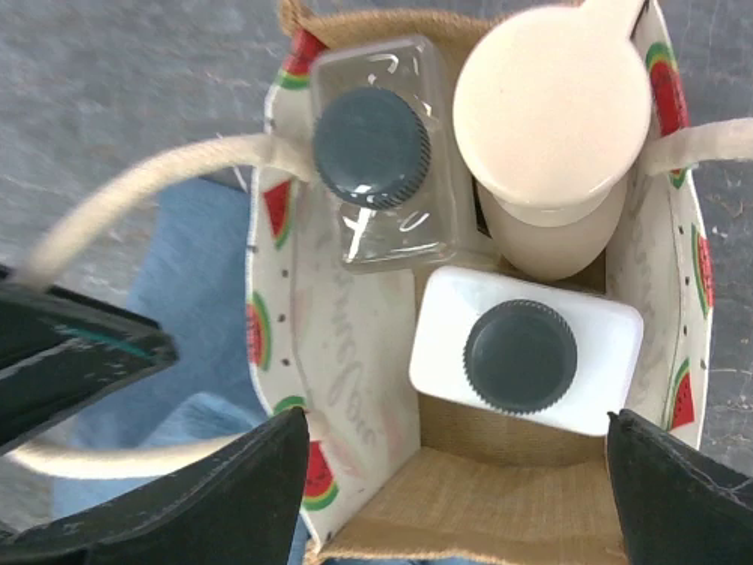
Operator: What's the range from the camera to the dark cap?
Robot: about 0.179 metres
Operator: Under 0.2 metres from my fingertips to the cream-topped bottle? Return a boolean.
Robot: true
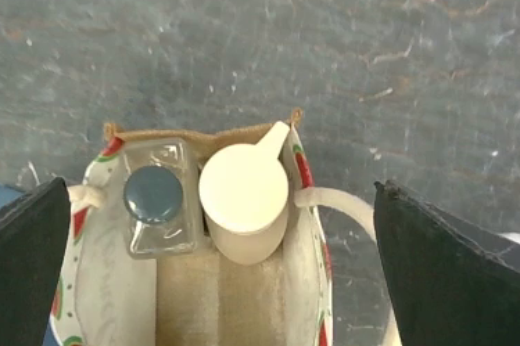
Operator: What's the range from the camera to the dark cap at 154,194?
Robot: about 0.322 metres
